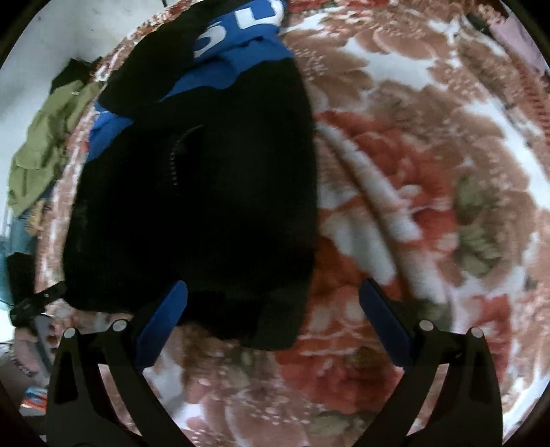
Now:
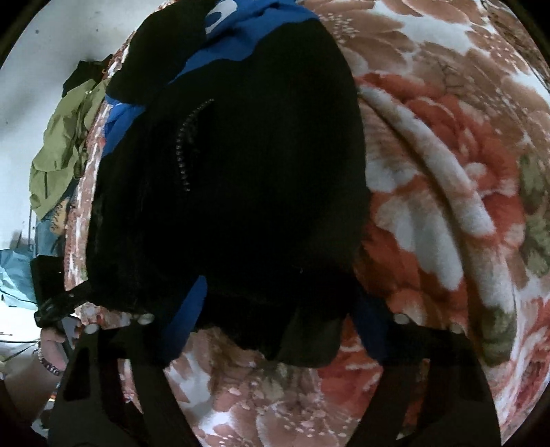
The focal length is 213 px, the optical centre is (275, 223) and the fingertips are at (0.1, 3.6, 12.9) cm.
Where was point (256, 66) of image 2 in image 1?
[235, 96]
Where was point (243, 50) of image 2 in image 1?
[226, 79]
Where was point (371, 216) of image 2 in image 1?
[316, 227]
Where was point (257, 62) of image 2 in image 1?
[237, 93]
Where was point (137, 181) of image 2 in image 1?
[121, 187]
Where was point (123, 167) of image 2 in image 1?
[109, 174]
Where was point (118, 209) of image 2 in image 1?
[102, 212]
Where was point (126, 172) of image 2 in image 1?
[111, 178]
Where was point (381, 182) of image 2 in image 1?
[326, 201]
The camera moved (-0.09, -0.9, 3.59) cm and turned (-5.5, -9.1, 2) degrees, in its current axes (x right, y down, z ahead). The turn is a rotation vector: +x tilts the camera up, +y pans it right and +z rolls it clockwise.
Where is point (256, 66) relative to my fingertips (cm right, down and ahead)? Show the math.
In image 1: (235, 96)
Lens distortion: too large to triangulate
Estimated depth: about 13.2 cm
Right of the camera: about -1.5 cm
Down from the camera: about -12.3 cm
Offset = (right, down, depth) - fingertips = (-1.5, -12.3, 13.2) - (0.1, 3.6, 12.9) = (-1.6, -15.9, 0.3) cm
If I closed now, would that point be between the fingertips? no
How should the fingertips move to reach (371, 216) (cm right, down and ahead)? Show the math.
In image 1: (316, 227)
Lens distortion: too large to triangulate
Estimated depth: about 11.6 cm
Right of the camera: about 5.7 cm
Down from the camera: about -0.4 cm
Offset = (right, down, depth) - fingertips = (5.7, -0.4, 11.6) - (0.1, 3.6, 12.9) = (5.6, -4.0, -1.3) cm
If I closed now, would that point be between the fingertips? no
